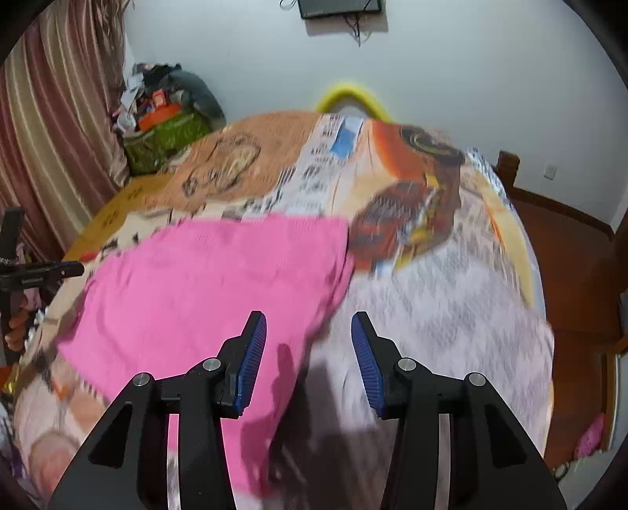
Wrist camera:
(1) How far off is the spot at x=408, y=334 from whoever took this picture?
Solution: 6.2 inches.
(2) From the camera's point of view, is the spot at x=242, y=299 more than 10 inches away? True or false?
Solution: False.
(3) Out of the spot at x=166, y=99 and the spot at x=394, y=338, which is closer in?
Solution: The spot at x=394, y=338.
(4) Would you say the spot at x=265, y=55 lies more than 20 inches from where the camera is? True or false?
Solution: True.
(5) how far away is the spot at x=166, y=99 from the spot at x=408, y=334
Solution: 64.9 inches.
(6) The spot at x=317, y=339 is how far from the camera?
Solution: 6.5 inches.
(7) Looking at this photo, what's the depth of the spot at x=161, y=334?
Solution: 7.4 inches.
